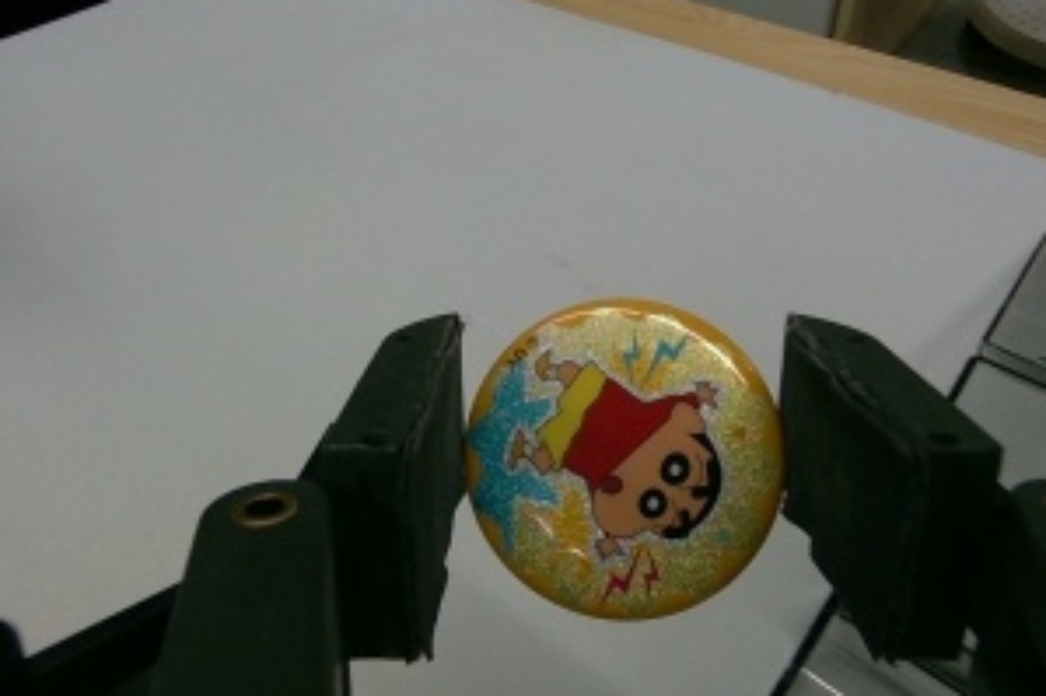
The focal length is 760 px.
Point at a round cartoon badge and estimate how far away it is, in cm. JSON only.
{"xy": [624, 438], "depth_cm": 8.6}
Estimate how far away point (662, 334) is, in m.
0.09
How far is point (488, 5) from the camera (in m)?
0.44
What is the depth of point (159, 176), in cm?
32.7
